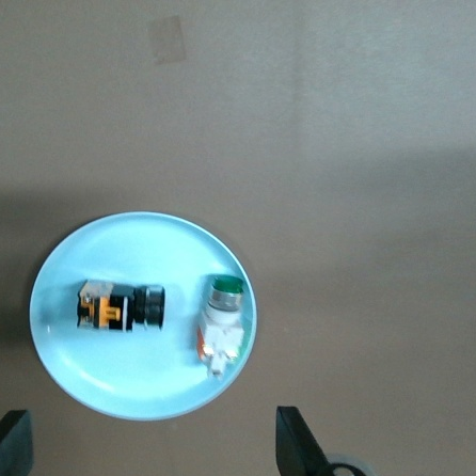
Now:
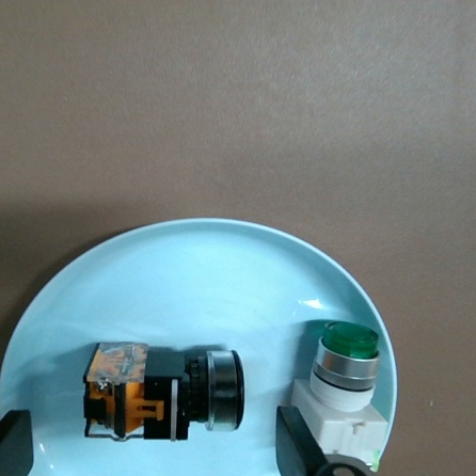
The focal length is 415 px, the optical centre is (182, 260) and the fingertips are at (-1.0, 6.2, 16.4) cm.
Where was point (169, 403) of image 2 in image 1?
[122, 310]
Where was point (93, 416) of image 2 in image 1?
[82, 314]
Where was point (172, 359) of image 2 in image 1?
[127, 288]
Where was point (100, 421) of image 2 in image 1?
[86, 317]
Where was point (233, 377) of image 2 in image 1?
[159, 299]
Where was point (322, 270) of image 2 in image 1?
[217, 246]
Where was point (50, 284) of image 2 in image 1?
[60, 245]
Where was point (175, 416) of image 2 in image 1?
[125, 317]
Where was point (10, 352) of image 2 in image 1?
[37, 282]
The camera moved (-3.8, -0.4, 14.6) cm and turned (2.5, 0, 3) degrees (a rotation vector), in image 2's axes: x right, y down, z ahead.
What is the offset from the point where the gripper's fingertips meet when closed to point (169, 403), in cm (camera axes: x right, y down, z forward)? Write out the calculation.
Match in image 1: (122, 310)
Lens distortion: small
Corrected for the turn = (122, 310) rotated by (-2.5, 0, -3) degrees = (125, 332)
Shift in y = 332 - 403 = -71 px
Pixels from centre = 332 - 260 = 72 px
Depth = (focal length * move down - pixels from centre * move ahead) / shift = (415 * (-0.4) - 72 * 14.6) / (-71) = (-166 - 1051.2) / (-71) = -1217.2 / (-71) = 17.1 cm
Right of the camera = (x - centre x) * depth / focal length = (169 - 182) * 17.1 / 415 = -0.5 cm
Down from the camera = (y - centre y) * depth / focal length = (403 - 260) * 17.1 / 415 = 5.9 cm
From the fingertips = (right, down, depth) - fingertips = (-0.5, 5.9, 17.1) - (-1.0, 6.2, 16.4) = (0.5, -0.3, 0.7) cm
Between the fingers? maybe
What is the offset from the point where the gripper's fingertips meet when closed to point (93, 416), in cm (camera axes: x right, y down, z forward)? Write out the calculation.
Match in image 1: (82, 314)
Lens distortion: small
Corrected for the turn = (82, 314) rotated by (-2.5, 0, -3) degrees = (85, 338)
Shift in y = 338 - 416 = -78 px
Pixels from centre = 338 - 260 = 78 px
Depth = (focal length * move down - pixels from centre * move ahead) / shift = (415 * (-0.4) - 78 * 14.6) / (-78) = (-166 - 1138.8) / (-78) = -1304.8 / (-78) = 16.7 cm
Right of the camera = (x - centre x) * depth / focal length = (93 - 182) * 16.7 / 415 = -3.6 cm
Down from the camera = (y - centre y) * depth / focal length = (416 - 260) * 16.7 / 415 = 6.3 cm
From the fingertips = (right, down, depth) - fingertips = (-3.6, 6.3, 16.7) - (-1.0, 6.2, 16.4) = (-2.6, 0.1, 0.3) cm
Between the fingers? maybe
